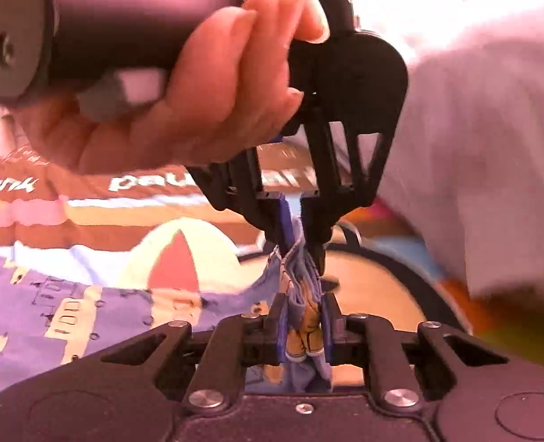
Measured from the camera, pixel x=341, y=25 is 11 cm away.
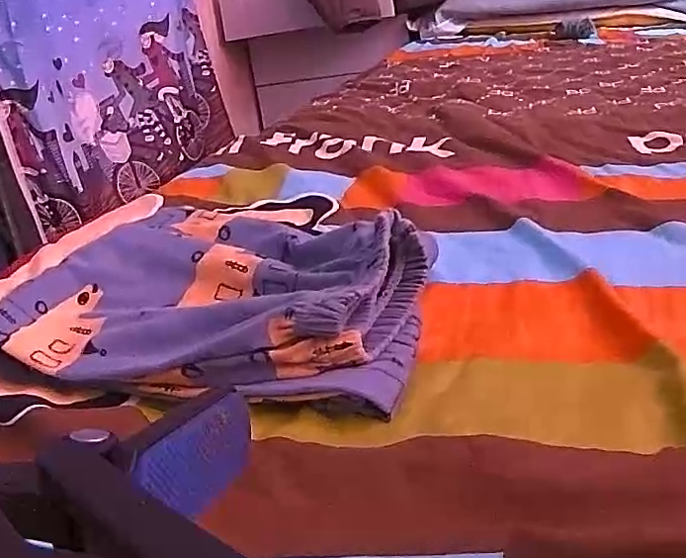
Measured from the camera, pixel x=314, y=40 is 166 cm away.
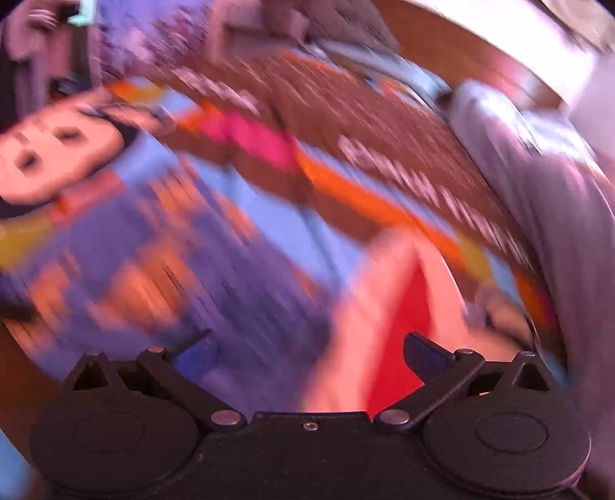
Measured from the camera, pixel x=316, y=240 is 28 cm away.
